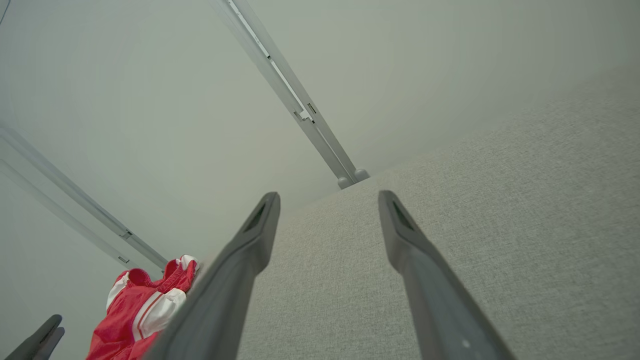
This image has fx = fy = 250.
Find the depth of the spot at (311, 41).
Roughly 64.1 centimetres.
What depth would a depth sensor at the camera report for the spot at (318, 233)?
Roughly 40.6 centimetres.
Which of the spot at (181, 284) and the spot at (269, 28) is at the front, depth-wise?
The spot at (181, 284).
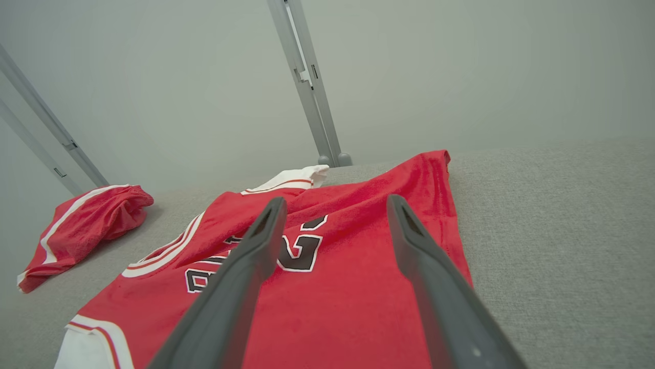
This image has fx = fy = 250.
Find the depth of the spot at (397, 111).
Roughly 68.1 centimetres.
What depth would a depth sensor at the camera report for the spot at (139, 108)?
Roughly 86.1 centimetres.
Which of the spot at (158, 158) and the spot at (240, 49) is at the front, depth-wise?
The spot at (240, 49).
